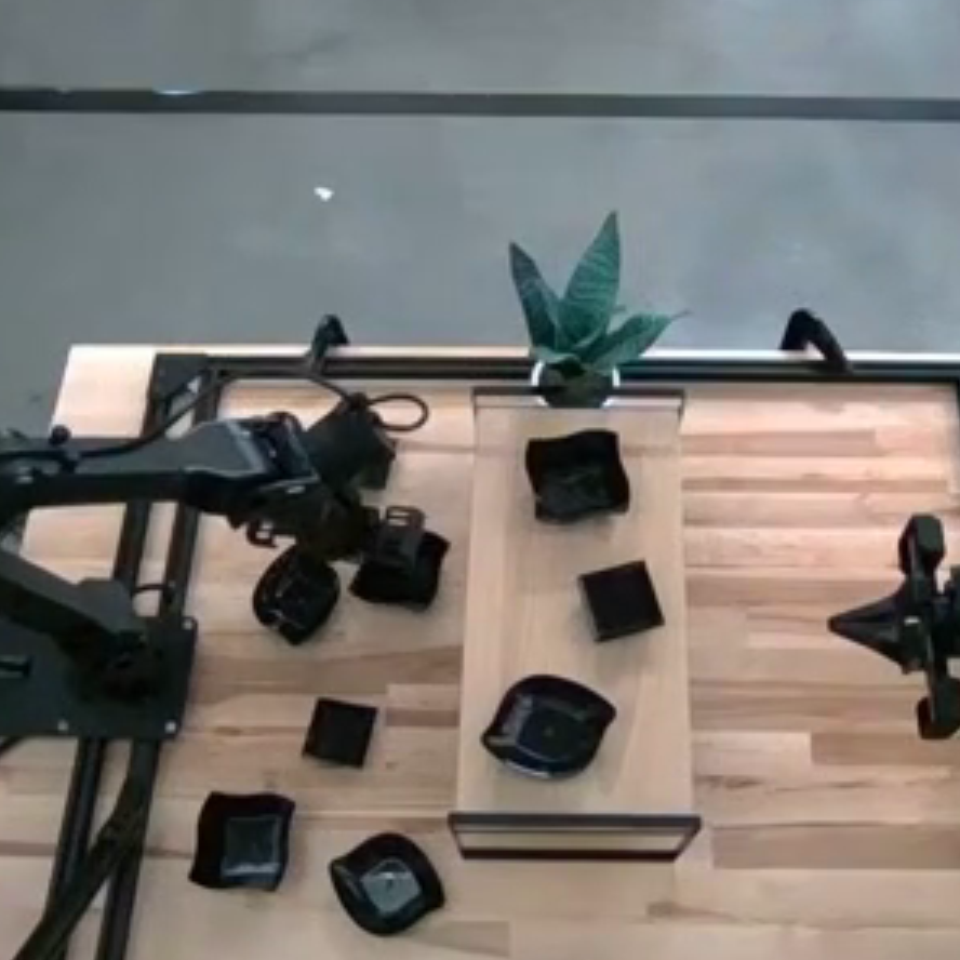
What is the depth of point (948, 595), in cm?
86.6
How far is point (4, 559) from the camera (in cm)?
79.0
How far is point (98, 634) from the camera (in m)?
0.890
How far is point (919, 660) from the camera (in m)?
0.855
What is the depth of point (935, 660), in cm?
86.7
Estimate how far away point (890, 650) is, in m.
0.890
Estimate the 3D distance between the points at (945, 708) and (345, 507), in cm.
55.8
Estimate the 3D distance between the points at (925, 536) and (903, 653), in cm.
10.2
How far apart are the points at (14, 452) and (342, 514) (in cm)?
31.7
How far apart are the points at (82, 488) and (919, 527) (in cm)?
66.9
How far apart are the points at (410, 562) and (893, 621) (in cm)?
44.1
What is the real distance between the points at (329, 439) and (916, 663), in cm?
53.0
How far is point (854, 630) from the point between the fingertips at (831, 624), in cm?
2.1
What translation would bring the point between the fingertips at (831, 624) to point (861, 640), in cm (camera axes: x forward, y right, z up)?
-0.2, 2.5, -1.4
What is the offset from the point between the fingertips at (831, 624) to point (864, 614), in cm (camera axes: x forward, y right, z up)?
-0.8, 2.6, 0.9
